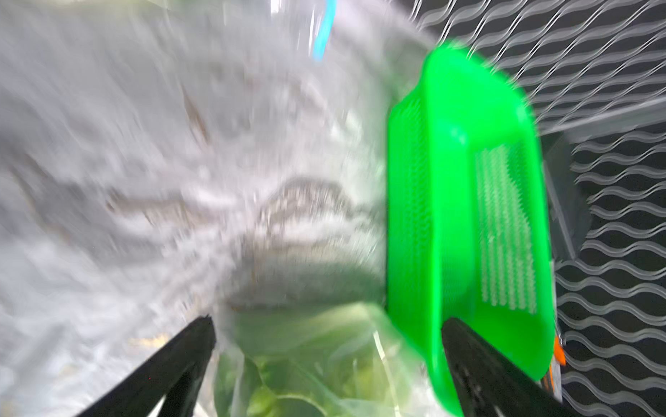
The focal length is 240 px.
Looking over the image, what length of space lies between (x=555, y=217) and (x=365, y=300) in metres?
0.48

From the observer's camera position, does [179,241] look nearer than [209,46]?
Yes

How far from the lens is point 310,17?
0.958 feet

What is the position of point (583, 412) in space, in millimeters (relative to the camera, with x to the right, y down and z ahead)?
(553, 420, 563)

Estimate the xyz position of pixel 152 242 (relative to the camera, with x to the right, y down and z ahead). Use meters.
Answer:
(-0.148, 0.025, 0.196)

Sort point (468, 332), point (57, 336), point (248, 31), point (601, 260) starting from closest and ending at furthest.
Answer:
point (468, 332) → point (57, 336) → point (248, 31) → point (601, 260)

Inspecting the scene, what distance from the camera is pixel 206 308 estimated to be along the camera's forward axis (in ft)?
0.70

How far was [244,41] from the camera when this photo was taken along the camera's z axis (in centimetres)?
24.7

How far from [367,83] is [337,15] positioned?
0.09m

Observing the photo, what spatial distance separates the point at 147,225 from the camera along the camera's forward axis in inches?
7.68

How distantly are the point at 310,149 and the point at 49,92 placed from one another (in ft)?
0.70

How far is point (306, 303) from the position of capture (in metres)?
0.26

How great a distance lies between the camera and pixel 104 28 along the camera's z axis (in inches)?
7.38

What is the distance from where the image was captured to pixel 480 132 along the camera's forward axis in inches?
16.67

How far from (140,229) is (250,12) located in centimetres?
23.2

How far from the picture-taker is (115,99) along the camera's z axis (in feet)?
0.62

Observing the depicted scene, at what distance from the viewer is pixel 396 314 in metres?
0.30

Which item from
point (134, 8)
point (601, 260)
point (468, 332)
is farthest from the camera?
point (601, 260)

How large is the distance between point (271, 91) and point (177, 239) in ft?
0.55

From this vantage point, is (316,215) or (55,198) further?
(316,215)

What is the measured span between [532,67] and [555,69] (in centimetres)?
4.8

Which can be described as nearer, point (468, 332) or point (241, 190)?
point (468, 332)

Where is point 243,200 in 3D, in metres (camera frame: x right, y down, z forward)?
(-0.088, -0.008, 0.236)
